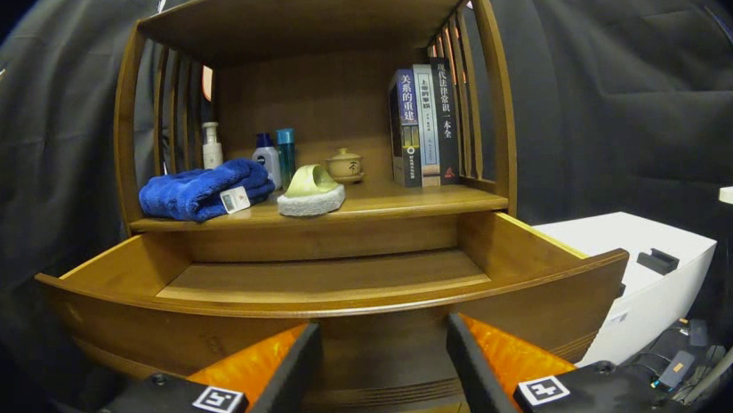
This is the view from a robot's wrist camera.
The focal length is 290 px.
is the folded blue towel at [201, 192] further away than 680 mm from cam
Write 1 for yes and 0 for no. 0
What distance separates the drawer at [334, 293] from the camera? about 377 mm
Which lies at the greater depth: the pale green slipper at [312, 192] or the little lidded pot at [345, 164]? the little lidded pot
Next: the surface at [558, 107] or the wooden cabinet at [317, 98], which is closer to the camera? the wooden cabinet at [317, 98]
How far back from the lens is the countertop at [424, 201]? about 376 mm
please estimate depth for the surface at [525, 59] about 940 mm
